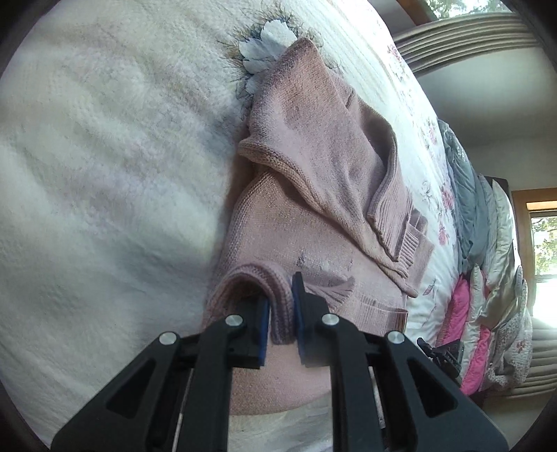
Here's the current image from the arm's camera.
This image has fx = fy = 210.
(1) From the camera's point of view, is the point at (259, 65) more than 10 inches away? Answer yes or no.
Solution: no
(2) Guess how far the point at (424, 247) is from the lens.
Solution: 16.3 inches
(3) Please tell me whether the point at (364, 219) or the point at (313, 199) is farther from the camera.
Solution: the point at (364, 219)
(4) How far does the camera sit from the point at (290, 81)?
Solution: 6.3 inches
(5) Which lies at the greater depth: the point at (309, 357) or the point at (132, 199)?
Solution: the point at (132, 199)
